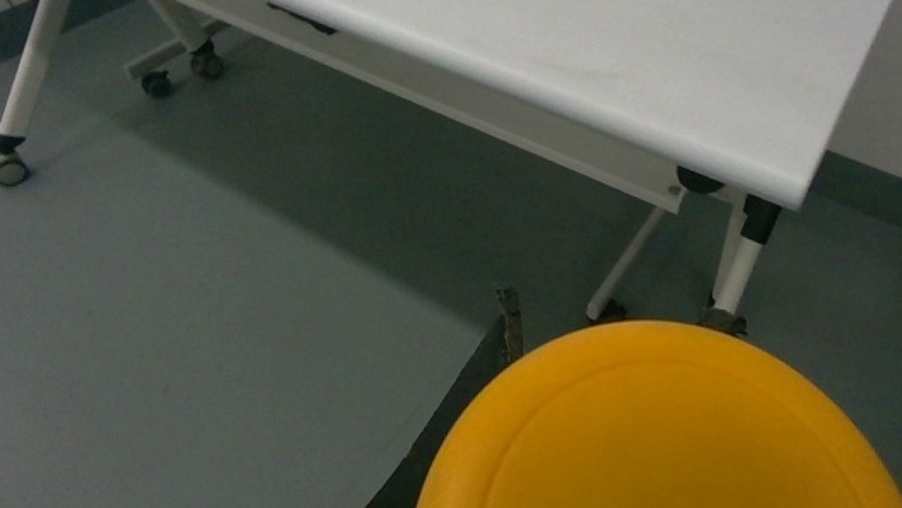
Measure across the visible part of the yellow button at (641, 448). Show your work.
True size: about 4.5 cm
Endpoints: (439, 448), (872, 448)
Size in the image = 872 - 439 = 433 px
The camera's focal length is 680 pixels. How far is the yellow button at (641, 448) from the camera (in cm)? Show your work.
Depth = focal length * true size / size in the image = 680 * 4.5 / 433 = 7.1 cm
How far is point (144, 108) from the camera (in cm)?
158.8
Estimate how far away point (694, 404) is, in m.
0.071
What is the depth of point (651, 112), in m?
0.429
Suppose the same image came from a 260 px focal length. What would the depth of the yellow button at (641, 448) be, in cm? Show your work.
Depth = focal length * true size / size in the image = 260 * 4.5 / 433 = 2.7 cm
